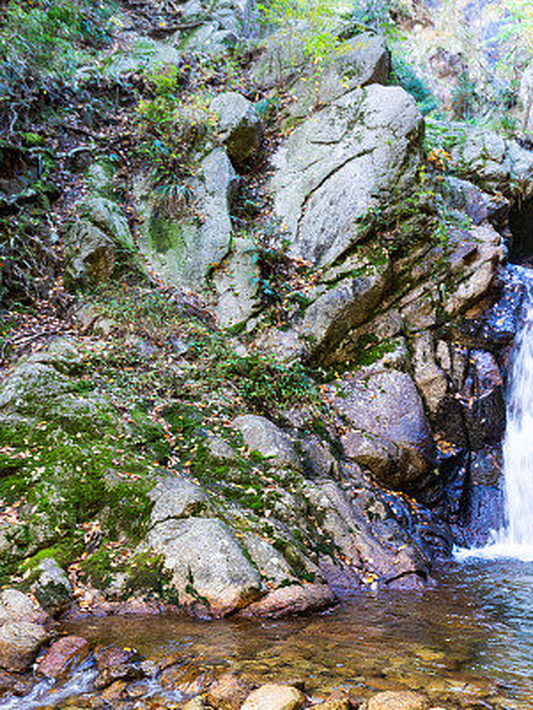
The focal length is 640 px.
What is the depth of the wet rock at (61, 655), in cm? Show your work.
Edge pixels: (80, 637), (44, 677)
True span ≈ 33.9 cm
Span in pixels = √((80 − 44)² + (677 − 637)²) = 54 px
Depth = focal length × true span / span in pixels = 640 × 33.9 / 54 = 401.8 cm
